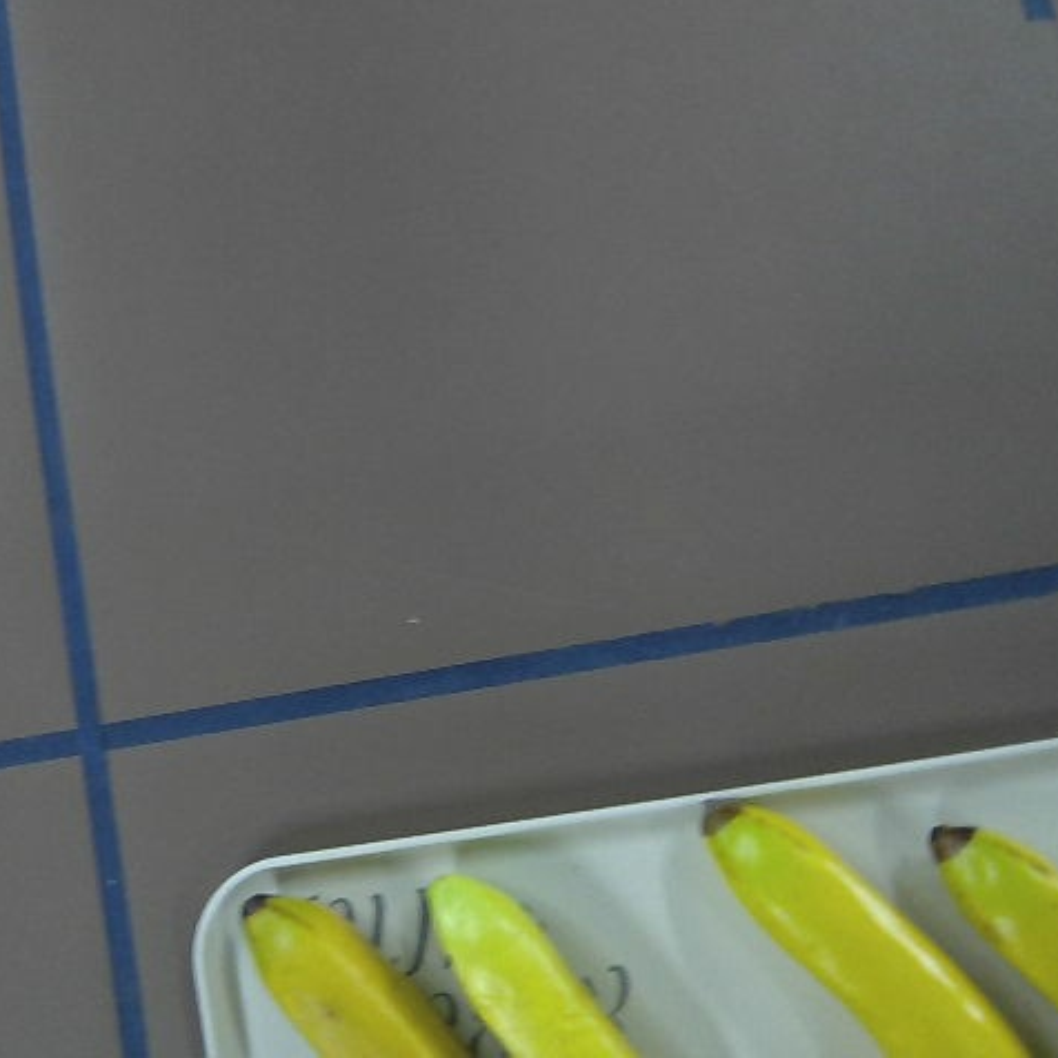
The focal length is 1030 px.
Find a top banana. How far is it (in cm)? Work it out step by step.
Position in the image: (819, 907)
Endpoints: (819, 979), (891, 907)
Size in pixels = sqrt((891 - 819)^2 + (979 - 907)^2) = 102 px
Real size: about 3.2 cm
Distance = focal length * real size / size in pixels = 1030 * 3.2 / 102 = 32.3 cm
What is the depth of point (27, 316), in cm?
41.1
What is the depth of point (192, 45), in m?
0.42
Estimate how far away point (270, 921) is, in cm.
34.1
